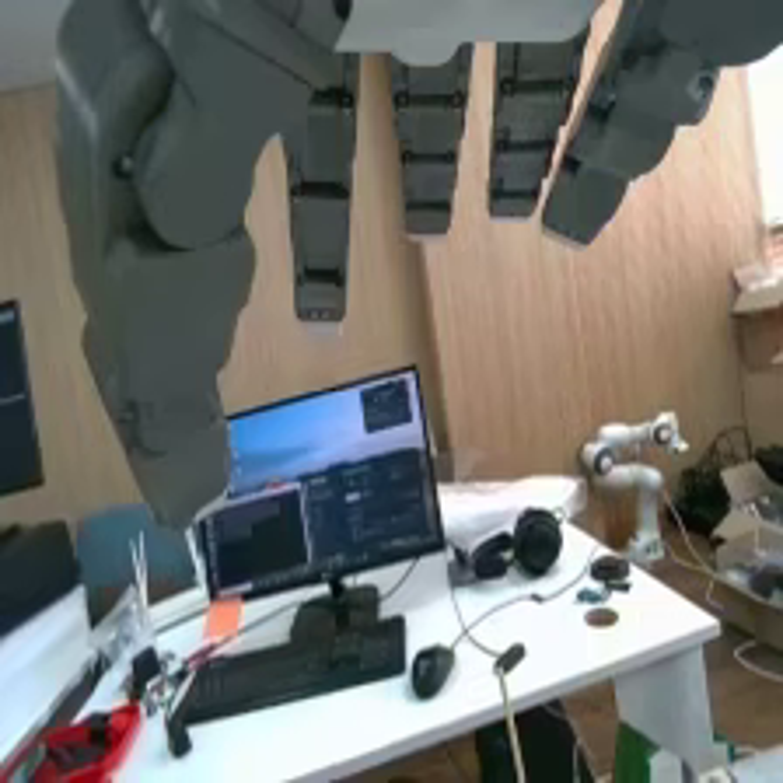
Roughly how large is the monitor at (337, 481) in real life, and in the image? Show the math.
True size ≈ 45.2 cm
Opposite edges: (228, 501), (428, 465)
Apparent size = √((428 − 228)² + (501 − 465)²) = 203 px
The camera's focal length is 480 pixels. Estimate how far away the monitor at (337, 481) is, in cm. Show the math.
Distance = focal length × true size / apparent size = 480 × 45.2 / 203 = 106.9 cm
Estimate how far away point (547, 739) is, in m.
1.052
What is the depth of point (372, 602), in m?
1.072
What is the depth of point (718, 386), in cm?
292.5
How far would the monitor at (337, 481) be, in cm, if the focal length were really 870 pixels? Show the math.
Distance = focal length × true size / apparent size = 870 × 45.2 / 203 = 193.7 cm
